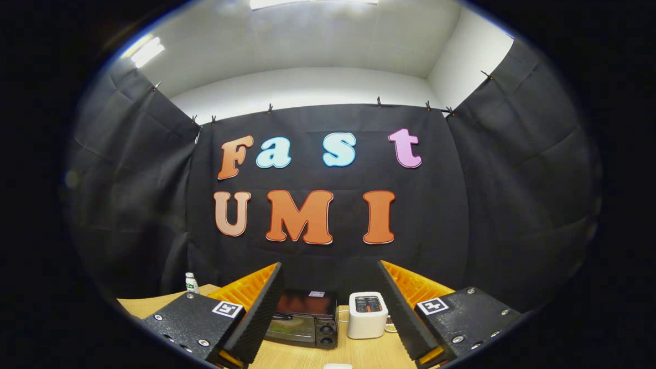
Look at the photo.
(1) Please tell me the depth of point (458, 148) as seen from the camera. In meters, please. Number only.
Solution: 0.932
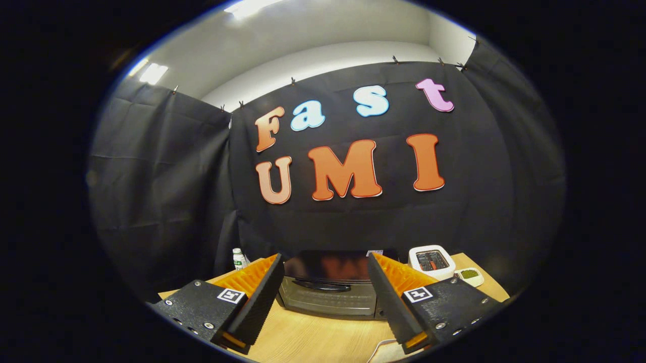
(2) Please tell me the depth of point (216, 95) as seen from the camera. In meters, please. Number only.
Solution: 2.096
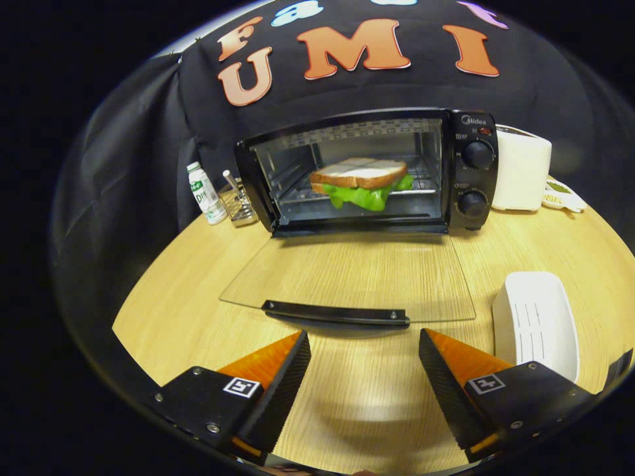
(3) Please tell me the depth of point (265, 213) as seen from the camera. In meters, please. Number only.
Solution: 0.314
